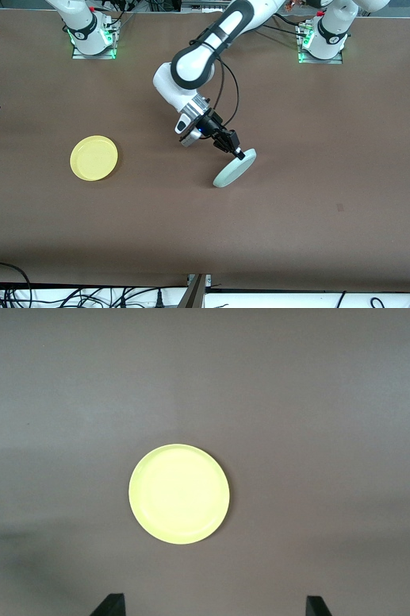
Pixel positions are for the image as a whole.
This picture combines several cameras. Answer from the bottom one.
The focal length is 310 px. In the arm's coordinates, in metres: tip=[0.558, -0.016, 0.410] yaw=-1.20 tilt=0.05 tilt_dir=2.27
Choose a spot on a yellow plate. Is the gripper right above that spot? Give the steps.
Yellow plate: at (180, 493)
Where the gripper would land: (242, 494)
Offset right in the image ≈ -0.113 m
Offset up in the image ≈ 0.004 m
Image right, in the arm's axes = (cos(yaw), sin(yaw)) = (cos(-1.20), sin(-1.20)) = (0.362, -0.932)
Image up, in the arm's axes = (-sin(yaw), cos(yaw)) = (0.932, 0.362)
Move = offset right × image right + offset up × image up = -0.113 × (0.362, -0.932) + 0.004 × (0.932, 0.362) = (-0.037, 0.107) m
Goal = tip + move = (0.558, -0.016) + (-0.037, 0.107) = (0.521, 0.091) m
Distance to move = √((-0.037)² + 0.107²) = 0.113 m
Lined up (within 0.02 m)? 0.113 ≥ 0.02, so no
